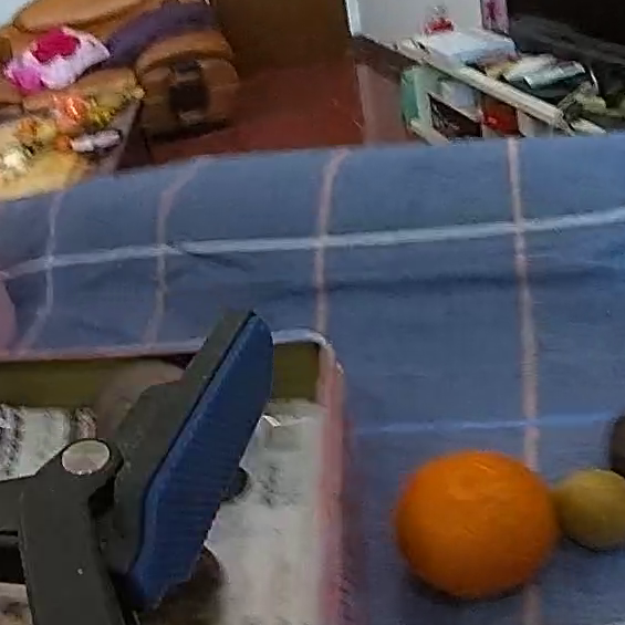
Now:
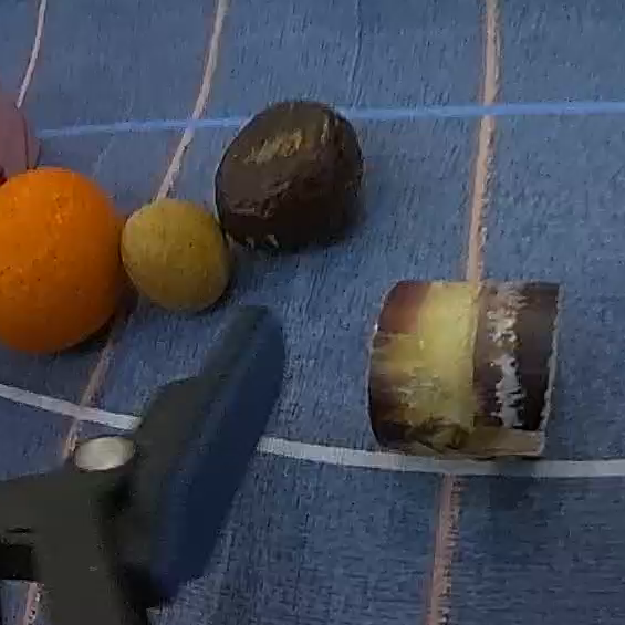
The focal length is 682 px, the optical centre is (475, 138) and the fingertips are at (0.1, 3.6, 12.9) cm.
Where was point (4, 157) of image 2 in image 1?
[351, 447]
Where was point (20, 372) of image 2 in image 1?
[434, 618]
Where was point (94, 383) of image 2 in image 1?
[533, 612]
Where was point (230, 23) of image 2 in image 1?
[542, 345]
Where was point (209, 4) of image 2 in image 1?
[517, 329]
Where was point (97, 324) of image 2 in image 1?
[537, 567]
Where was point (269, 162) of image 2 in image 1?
out of view
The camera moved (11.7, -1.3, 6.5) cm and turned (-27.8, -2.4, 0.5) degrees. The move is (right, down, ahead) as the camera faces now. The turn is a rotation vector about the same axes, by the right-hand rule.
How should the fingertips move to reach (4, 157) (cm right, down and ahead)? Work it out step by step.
In image 1: (351, 447)
Lens distortion: too large to triangulate
Estimated depth ≈ 17.8 cm
Right of the camera ≈ -14.9 cm
Down from the camera ≈ 0.6 cm
From the fingertips = (right, down, depth) − fingertips = (-14.9, 0.6, 17.8) − (0.1, 3.6, 12.9) = (-15.0, -3.0, 4.9) cm
Would closing now pinch that exact spot? no
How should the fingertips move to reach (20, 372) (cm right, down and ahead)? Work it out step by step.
In image 1: (434, 618)
Lens distortion: too large to triangulate
Estimated depth ≈ 14.1 cm
Right of the camera ≈ -11.9 cm
Down from the camera ≈ 6.1 cm
From the fingertips = (right, down, depth) − fingertips = (-11.9, 6.1, 14.1) − (0.1, 3.6, 12.9) = (-12.0, 2.5, 1.2) cm
Would closing now pinch that exact spot? no
